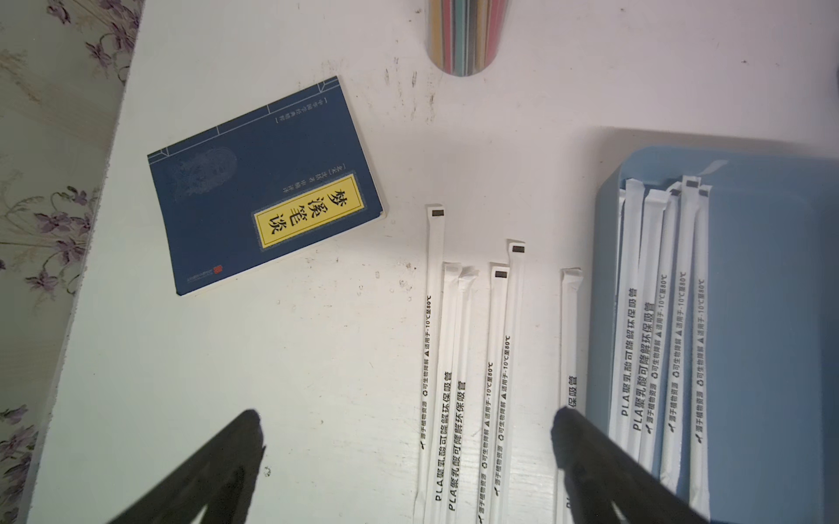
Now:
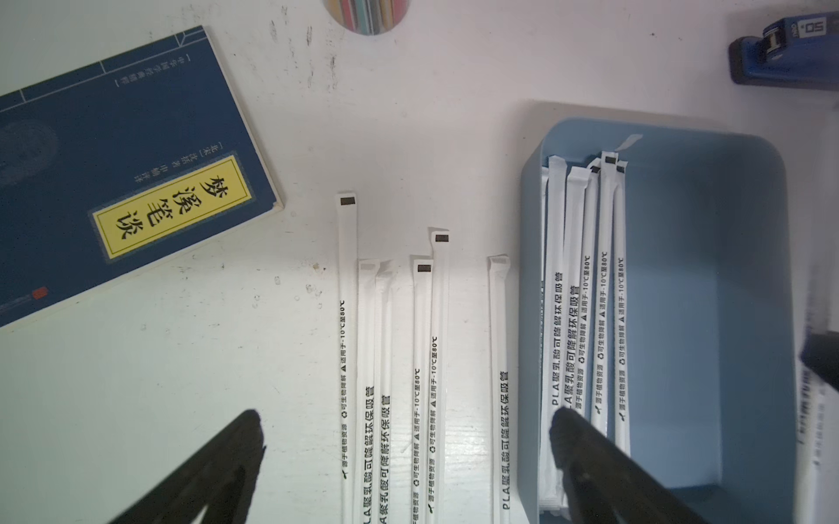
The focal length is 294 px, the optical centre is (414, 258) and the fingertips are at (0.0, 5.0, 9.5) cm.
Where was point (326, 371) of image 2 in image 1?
[412, 354]
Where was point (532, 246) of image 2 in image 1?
[606, 262]
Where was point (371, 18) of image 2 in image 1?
[466, 63]
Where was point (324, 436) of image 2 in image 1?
[406, 409]
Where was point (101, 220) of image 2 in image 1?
[259, 219]
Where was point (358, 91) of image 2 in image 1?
[452, 122]
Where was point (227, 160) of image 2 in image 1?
[348, 177]
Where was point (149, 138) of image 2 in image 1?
[295, 160]
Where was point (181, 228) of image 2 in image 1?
[312, 228]
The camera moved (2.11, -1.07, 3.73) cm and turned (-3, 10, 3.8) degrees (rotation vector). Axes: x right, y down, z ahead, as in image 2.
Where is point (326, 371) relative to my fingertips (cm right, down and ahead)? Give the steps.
In image 1: (412, 354)
Lens distortion: small
With the camera's turn undone = (412, 354) rotated by (3, -10, -3.8) degrees = (366, 340)
Disparity in x = 366 - 326 = 40 px
Pixels from centre = 366 - 414 = -48 px
Depth = (focal length * move right - pixels from centre * move ahead) / disparity = (294 * 2.11 - (-48) * 3.73) / 40 = (620.34 - (-179.04)) / 40 = 799.38 / 40 = 20.0 cm
Right of the camera ≈ -6.0 cm
Down from the camera ≈ 7.2 cm
From the fingertips = (right, down, depth) - fingertips = (-6.0, 7.2, 20.0) - (0.0, 5.0, 9.5) = (-6.0, 2.2, 10.5) cm
Between the fingers? no
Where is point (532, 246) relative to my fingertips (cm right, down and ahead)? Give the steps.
In image 1: (606, 262)
Lens distortion: small
With the camera's turn undone = (606, 262) rotated by (3, -10, -3.8) degrees = (539, 237)
Disparity in y = 237 - 246 = -9 px, too small to triangulate
Depth by eye ≈ 20.3 cm
Right of the camera = (x - centre x) * depth / focal length = (532 - 414) * 20.3 / 294 = 8.1 cm
Down from the camera = (y - centre y) * depth / focal length = (246 - 258) * 20.3 / 294 = -0.8 cm
From the fingertips = (right, down, depth) - fingertips = (8.1, -0.8, 20.3) - (0.0, 5.0, 9.5) = (8.1, -5.8, 10.8) cm
Between the fingers? no
